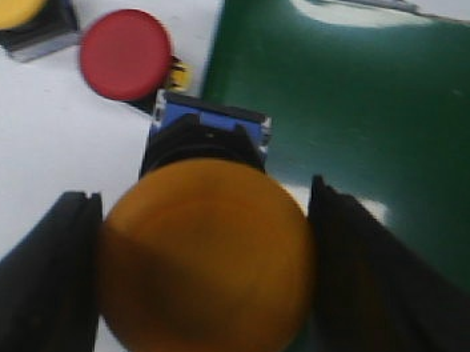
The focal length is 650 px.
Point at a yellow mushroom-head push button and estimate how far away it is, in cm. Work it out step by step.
Location: (205, 262)
Opposite edges: (99, 269), (313, 269)
Size in pixels = 313 − 99 = 214 px
Real size ≈ 3.7 cm
Depth = focal length × real size ÷ size in pixels = 650 × 3.7 ÷ 214 = 11.2 cm
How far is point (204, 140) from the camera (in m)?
0.15
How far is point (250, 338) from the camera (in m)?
0.11
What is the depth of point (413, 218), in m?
0.25
